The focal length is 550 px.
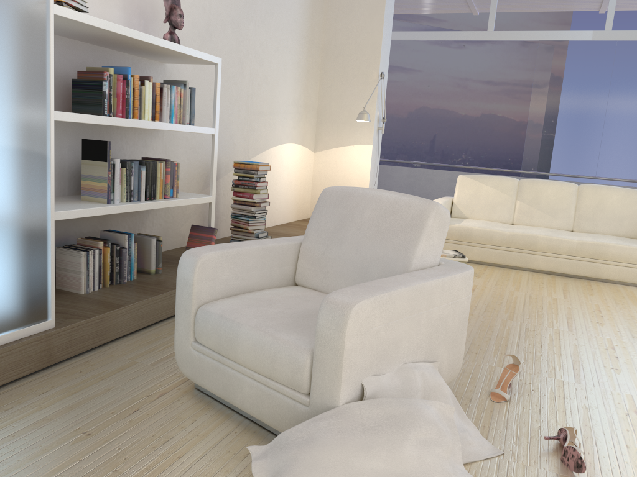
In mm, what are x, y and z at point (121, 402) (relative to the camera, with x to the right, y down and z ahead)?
(-757, 631, 2122)

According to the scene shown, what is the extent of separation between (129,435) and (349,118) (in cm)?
499

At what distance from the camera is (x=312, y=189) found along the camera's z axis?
6610 millimetres

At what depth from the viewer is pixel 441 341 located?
2154 millimetres

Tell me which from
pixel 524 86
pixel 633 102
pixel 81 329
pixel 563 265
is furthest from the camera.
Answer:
pixel 524 86

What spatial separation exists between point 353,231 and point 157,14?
235cm

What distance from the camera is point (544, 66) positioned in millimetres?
7844

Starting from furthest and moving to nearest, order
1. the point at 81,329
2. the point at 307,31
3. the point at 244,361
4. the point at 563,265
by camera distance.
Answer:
the point at 307,31
the point at 563,265
the point at 81,329
the point at 244,361

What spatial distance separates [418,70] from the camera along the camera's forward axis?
1307 cm

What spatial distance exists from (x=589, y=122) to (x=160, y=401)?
7.44 m

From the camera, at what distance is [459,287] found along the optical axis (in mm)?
2191

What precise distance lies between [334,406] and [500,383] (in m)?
1.10

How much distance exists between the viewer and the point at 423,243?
2.21m

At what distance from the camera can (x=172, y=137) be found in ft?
13.3

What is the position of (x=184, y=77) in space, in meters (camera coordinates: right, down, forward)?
(-0.99, -1.20, 4.09)

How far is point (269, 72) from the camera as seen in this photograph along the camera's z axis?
528 cm

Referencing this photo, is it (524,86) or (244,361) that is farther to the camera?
(524,86)

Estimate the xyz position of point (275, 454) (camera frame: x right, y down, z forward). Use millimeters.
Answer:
(-128, 638, 1629)

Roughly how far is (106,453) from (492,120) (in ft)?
44.8

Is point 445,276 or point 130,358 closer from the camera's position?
point 445,276

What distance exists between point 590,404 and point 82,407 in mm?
2111

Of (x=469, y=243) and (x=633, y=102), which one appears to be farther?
(x=633, y=102)

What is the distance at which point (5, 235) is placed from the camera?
6.95ft
